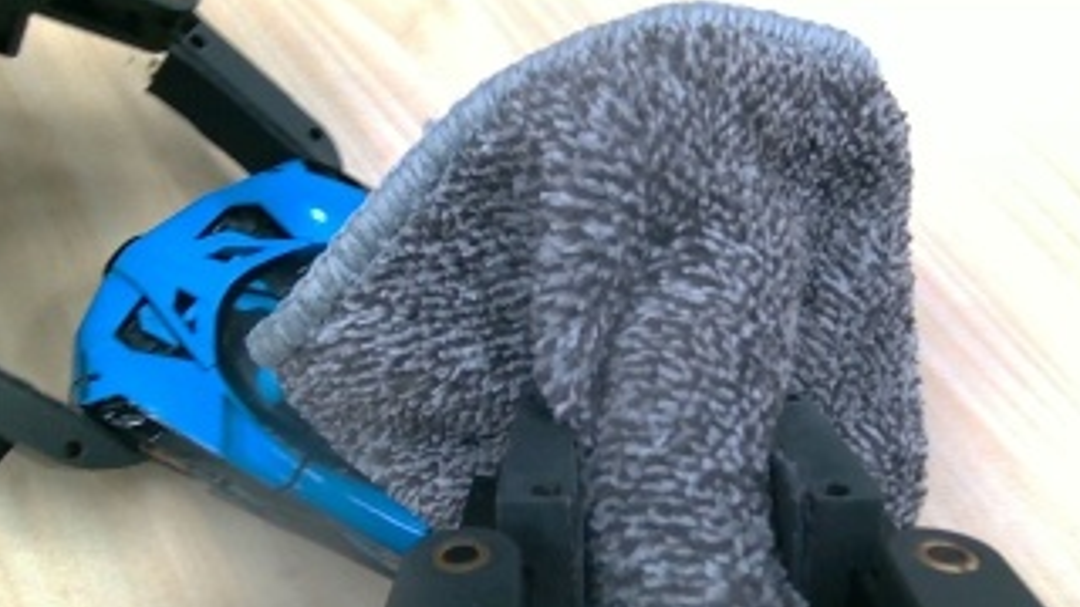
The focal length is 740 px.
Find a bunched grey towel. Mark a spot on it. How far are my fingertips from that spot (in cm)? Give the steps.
Where the fingertips would meet: at (650, 436), depth ≈ 11.2 cm
Bunched grey towel: at (673, 295), depth ≈ 8.9 cm
Ahead = object depth - fingertip depth = 8.9 - 11.2 = -2.3 cm
Right of the fingertips ≈ 0.1 cm
Down from the fingertips ≈ -1.8 cm
Distance = √(ahead² + right² + down²) = √((-2.3)² + 0.1² + (-1.8)²) = 2.9 cm
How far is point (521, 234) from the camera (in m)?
0.093
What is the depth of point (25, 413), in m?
0.120
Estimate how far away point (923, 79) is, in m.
0.216
